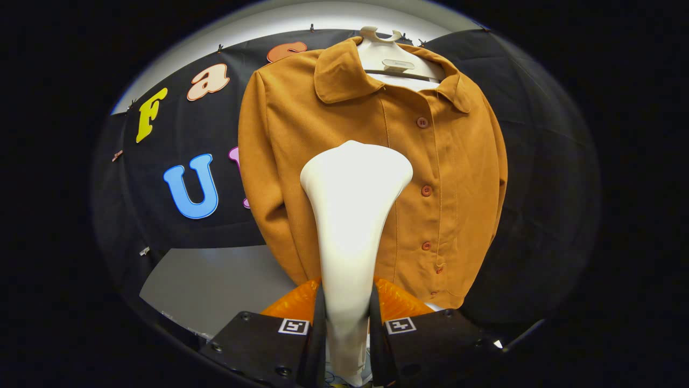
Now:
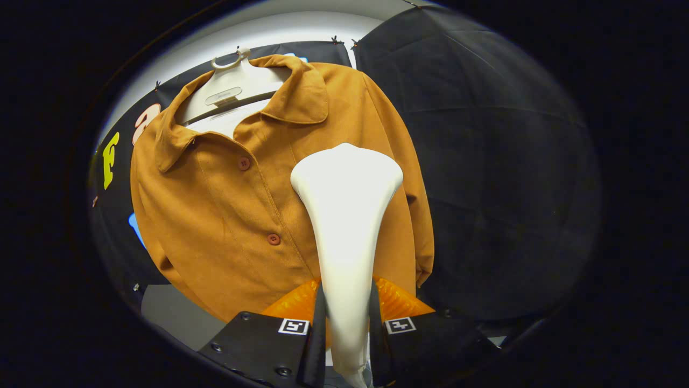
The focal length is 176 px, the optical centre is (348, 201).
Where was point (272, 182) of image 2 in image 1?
[436, 143]
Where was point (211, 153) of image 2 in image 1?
[394, 104]
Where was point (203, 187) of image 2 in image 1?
[379, 130]
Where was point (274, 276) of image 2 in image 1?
[411, 226]
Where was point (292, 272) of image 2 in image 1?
[427, 224]
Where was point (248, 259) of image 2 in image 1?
[397, 206]
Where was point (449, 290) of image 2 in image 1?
[475, 286]
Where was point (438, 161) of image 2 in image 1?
hidden
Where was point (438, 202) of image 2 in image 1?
hidden
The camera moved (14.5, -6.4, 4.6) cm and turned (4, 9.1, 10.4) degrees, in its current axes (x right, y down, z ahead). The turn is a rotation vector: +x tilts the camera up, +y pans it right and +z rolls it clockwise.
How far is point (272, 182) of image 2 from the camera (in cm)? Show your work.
Match in image 1: (436, 143)
Lens distortion: too large to triangulate
Estimated depth: about 16.9 cm
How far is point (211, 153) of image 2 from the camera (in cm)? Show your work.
Match in image 1: (394, 104)
Lens distortion: too large to triangulate
Estimated depth: about 13.6 cm
